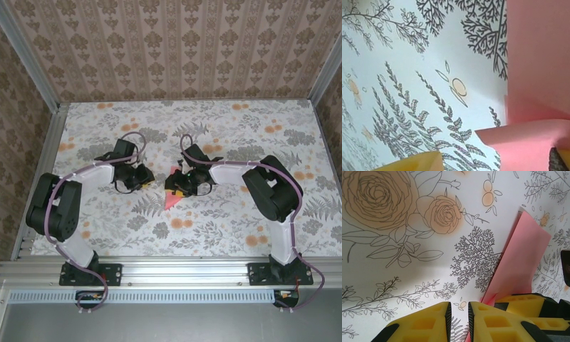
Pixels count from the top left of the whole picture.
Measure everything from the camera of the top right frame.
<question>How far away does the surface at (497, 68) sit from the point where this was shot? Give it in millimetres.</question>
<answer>Roughly 96 mm from the viewpoint.</answer>
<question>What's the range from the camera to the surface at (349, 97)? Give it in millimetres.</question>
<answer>It's 243 mm away.</answer>
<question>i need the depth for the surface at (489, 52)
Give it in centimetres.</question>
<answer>Somewhere near 9.5 cm.</answer>
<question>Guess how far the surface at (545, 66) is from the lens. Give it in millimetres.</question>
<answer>The camera is 79 mm from the surface at (545, 66).</answer>
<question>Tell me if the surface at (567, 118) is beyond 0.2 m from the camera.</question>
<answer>no</answer>
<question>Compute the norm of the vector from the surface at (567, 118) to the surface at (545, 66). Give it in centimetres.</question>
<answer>That's roughly 1.5 cm.</answer>
